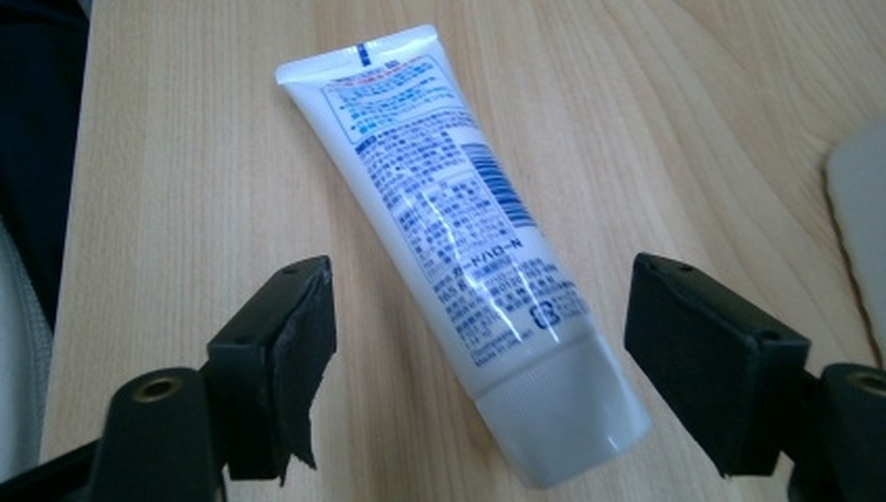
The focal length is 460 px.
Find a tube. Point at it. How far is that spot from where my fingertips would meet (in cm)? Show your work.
Where the fingertips would meet: pixel (478, 277), depth ≈ 11.2 cm
Tube: pixel (460, 241), depth ≈ 12.1 cm
Ahead = object depth − fingertip depth = 12.1 − 11.2 = 0.9 cm
Right of the fingertips ≈ -0.4 cm
Down from the fingertips ≈ -0.9 cm
Total distance = √(ahead² + right² + down²) = √(0.9² + (-0.4)² + (-0.9)²) = 1.3 cm
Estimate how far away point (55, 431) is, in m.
0.125
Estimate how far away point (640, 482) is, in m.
0.134
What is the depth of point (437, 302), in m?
0.121
